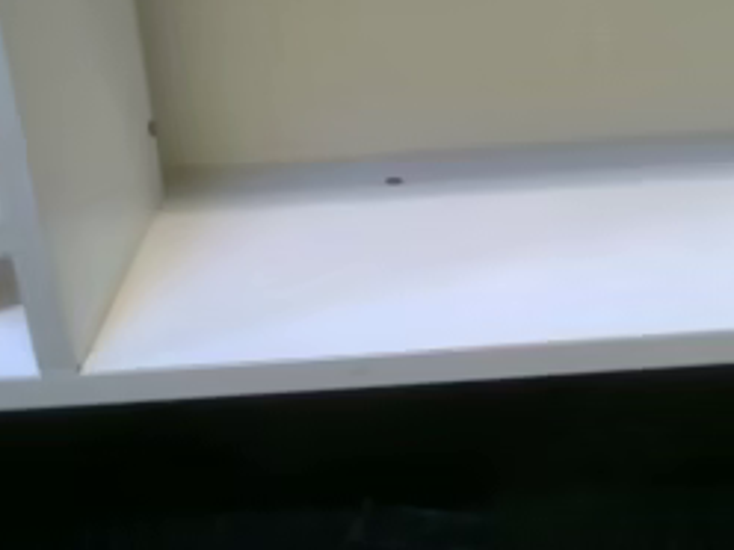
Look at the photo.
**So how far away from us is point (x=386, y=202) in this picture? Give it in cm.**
About 43.6cm.

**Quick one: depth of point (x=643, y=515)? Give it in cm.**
I'd say 36.6cm.

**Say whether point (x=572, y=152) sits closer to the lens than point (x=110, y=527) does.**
nope

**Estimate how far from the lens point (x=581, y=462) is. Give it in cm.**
39.8cm from the camera.

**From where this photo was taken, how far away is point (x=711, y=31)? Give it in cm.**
About 46.9cm.

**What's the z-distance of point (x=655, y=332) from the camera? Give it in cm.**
The depth is 31.4cm.

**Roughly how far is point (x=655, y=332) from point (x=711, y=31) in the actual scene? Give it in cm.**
Estimated: 21.8cm.

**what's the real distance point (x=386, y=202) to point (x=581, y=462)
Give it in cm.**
Estimated: 14.1cm.

